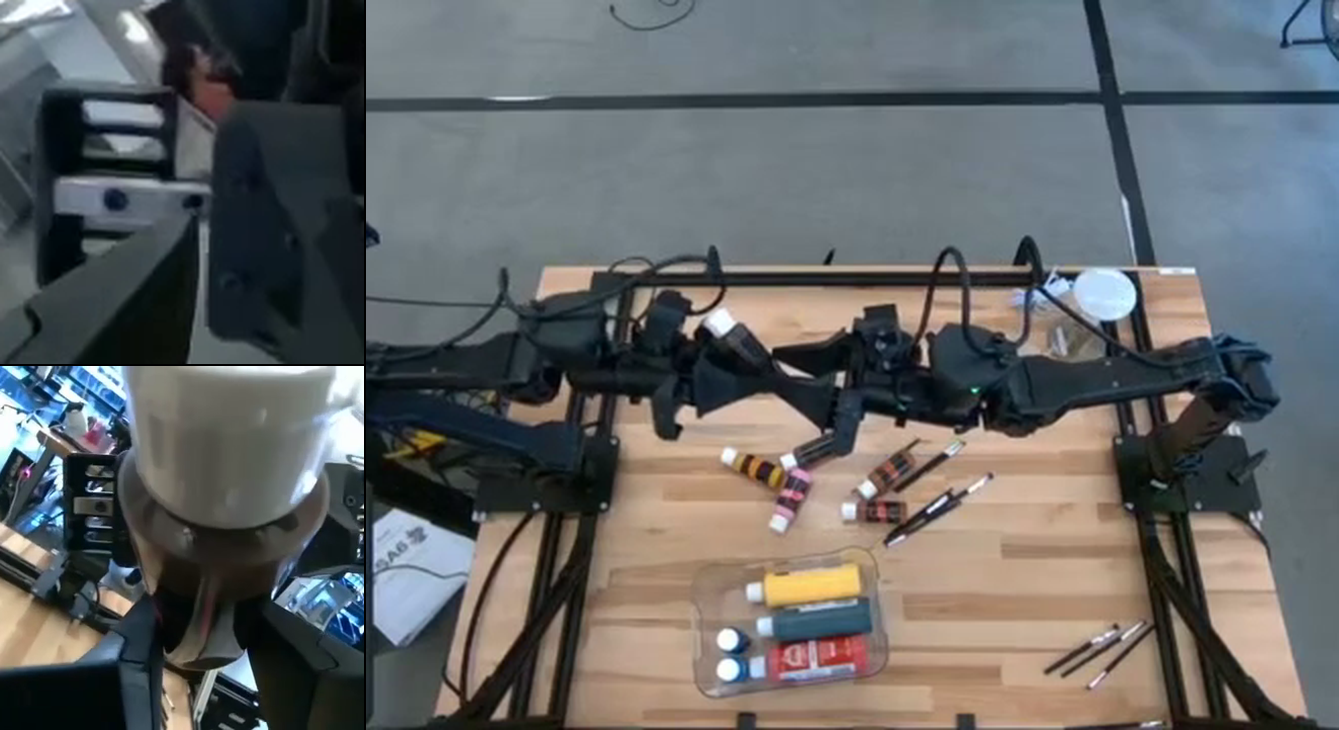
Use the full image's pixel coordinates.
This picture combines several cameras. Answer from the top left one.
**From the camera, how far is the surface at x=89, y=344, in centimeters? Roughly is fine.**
Depth: 7 cm.

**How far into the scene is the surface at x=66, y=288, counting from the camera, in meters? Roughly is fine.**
Approximately 0.08 m.

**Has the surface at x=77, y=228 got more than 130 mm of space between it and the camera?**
Yes

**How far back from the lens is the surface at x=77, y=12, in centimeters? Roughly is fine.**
451 cm, roughly.

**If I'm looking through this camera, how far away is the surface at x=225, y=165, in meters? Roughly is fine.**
The camera is 0.17 m from the surface at x=225, y=165.

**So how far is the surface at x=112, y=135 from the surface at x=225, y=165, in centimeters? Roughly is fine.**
I get 4 cm.

